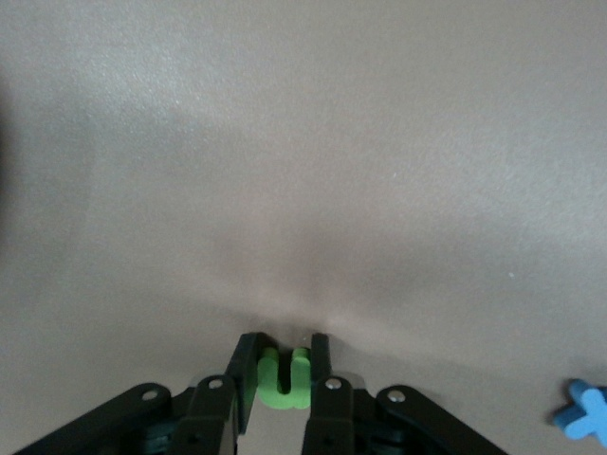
Let me know the depth of pixel (99, 171). (Unit: centimetres) A rough figure will do. Leave out the unit.
Answer: 15
Work out how far pixel (99, 171) is from pixel (349, 354). (Unit: centimetres) A rough figure will do. Leave out the unit.
Answer: 13
Depth to pixel (349, 354), please. (Unit: centimetres) A rough figure will do. Leave out the unit.
Answer: 16
Tell me how far into the scene pixel (565, 421) sits, measured from the camera. (Unit: centimetres) A rough figure will do. Leave out the unit.
Answer: 16
Report the depth value at pixel (113, 334). (Unit: centimetres) A rough figure will do. Leave out the unit.
Answer: 16
how far between pixel (113, 334) and pixel (565, 421)
(Unit: centimetres) A rough figure will do. Leave out the unit.
Answer: 20
Work out how far pixel (408, 362) is from the camera's viewpoint. (Unit: centimetres) A rough figure will do. Leave out the unit.
Answer: 16
